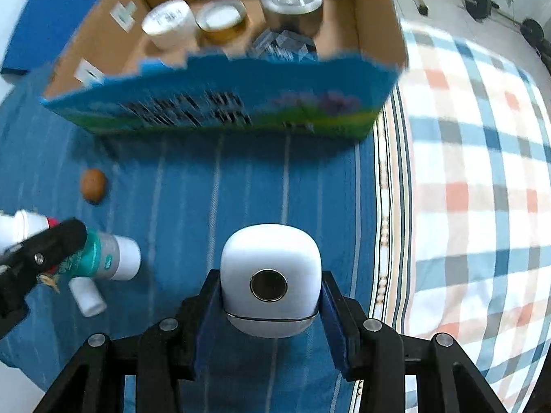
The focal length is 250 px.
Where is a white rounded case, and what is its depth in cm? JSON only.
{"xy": [270, 285], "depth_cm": 10.3}
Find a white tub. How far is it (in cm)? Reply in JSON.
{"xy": [169, 24], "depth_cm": 22.4}
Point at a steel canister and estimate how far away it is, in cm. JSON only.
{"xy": [292, 8], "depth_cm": 18.7}
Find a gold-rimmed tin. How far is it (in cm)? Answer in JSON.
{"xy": [222, 19], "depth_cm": 22.7}
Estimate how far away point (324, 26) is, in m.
0.23
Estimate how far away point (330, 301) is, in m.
0.09
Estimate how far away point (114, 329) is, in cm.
21.4
